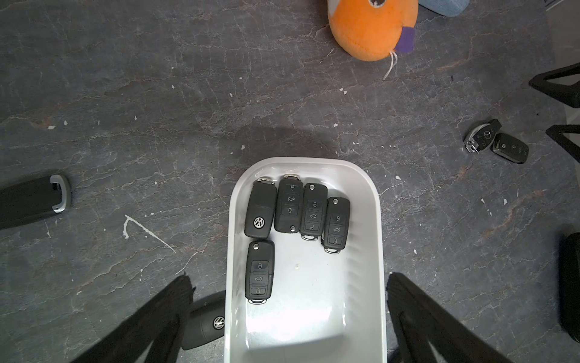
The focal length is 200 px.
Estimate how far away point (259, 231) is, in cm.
24.4
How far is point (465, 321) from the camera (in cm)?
30.5
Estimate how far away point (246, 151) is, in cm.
27.0
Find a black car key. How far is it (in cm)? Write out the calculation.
Position in the image: (260, 248)
Edges: (245, 271), (273, 272)
Size in pixels = √((273 - 245)² + (272 - 271)²) = 28 px
Real size ≈ 3.3 cm
Distance from the camera = focal length · real size / size in pixels = 200 · 3.3 / 28 = 23.6 cm
